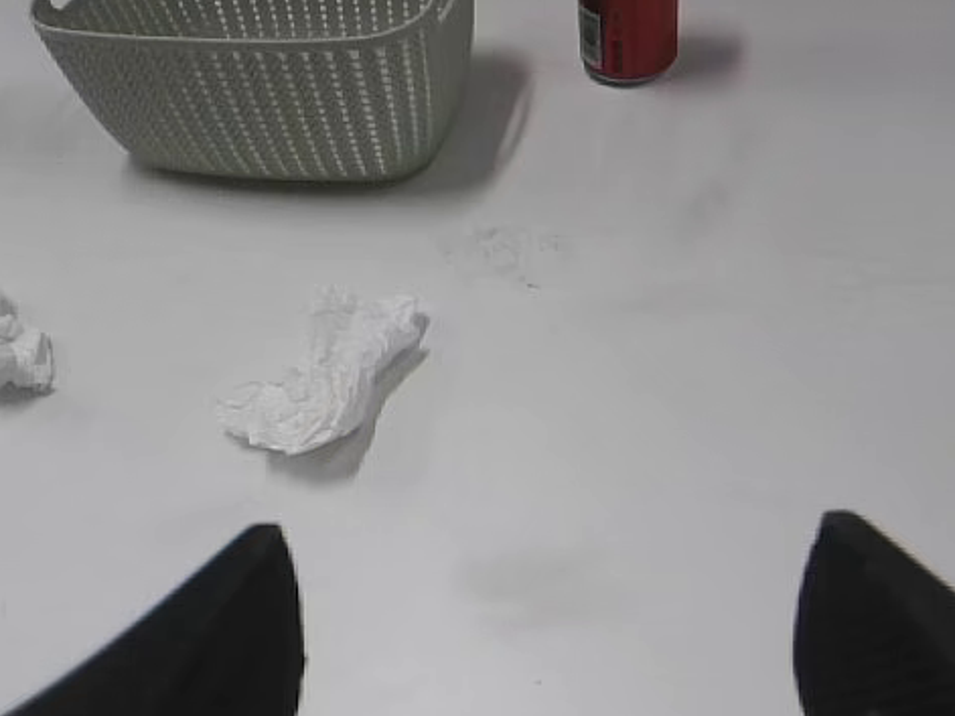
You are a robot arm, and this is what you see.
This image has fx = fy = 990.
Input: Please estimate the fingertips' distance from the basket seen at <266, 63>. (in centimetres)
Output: I estimate 39.2 centimetres.
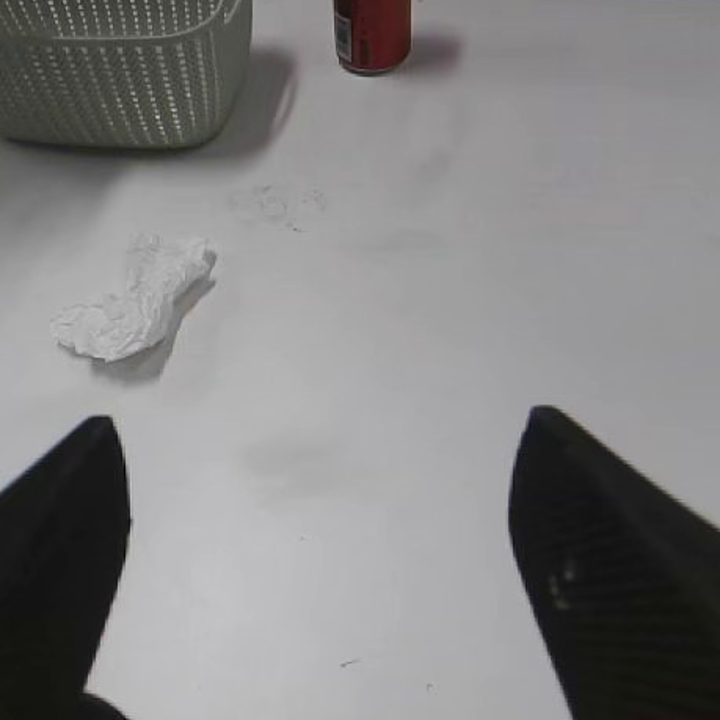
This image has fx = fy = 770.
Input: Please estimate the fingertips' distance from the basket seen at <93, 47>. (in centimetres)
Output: I estimate 38.8 centimetres.
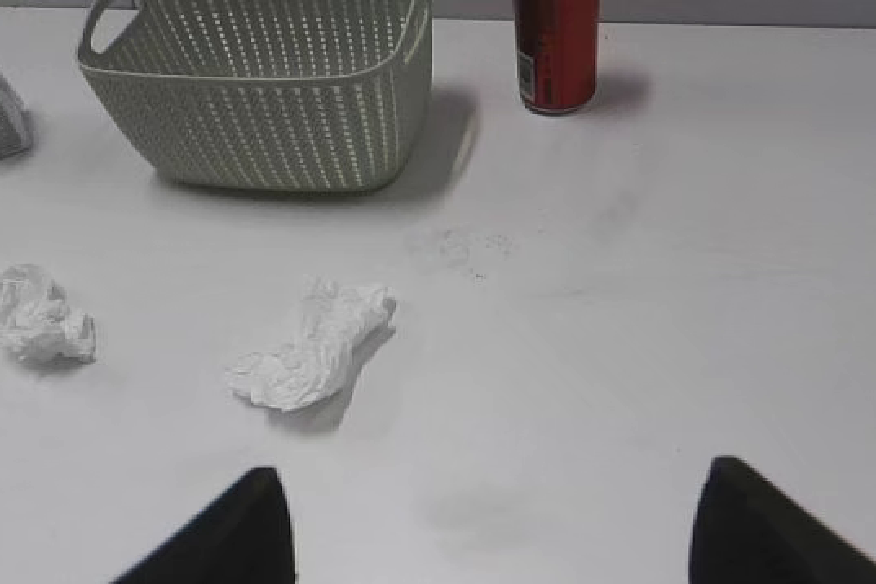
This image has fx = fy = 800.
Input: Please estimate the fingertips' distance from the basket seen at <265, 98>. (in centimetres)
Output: I estimate 39.3 centimetres.
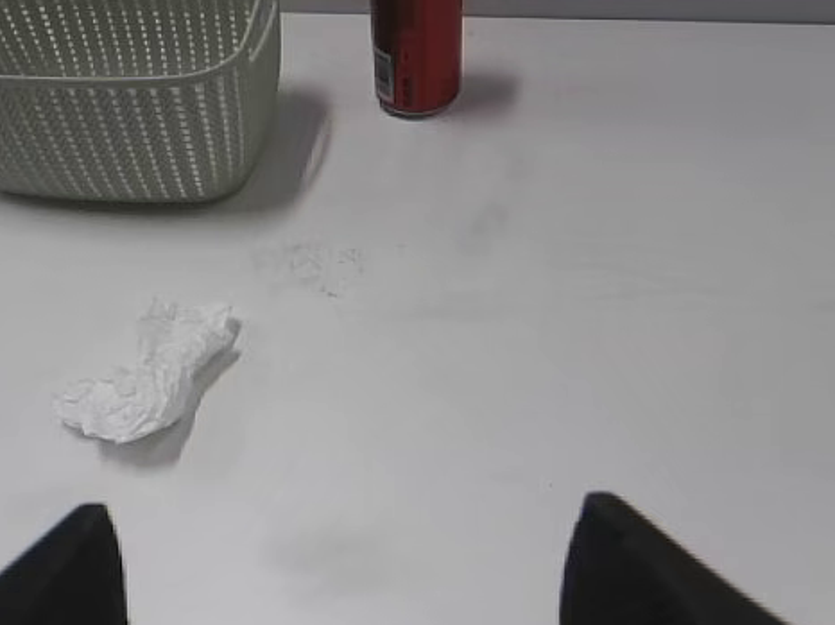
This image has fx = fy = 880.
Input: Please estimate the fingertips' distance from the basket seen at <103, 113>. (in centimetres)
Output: I estimate 39.6 centimetres.
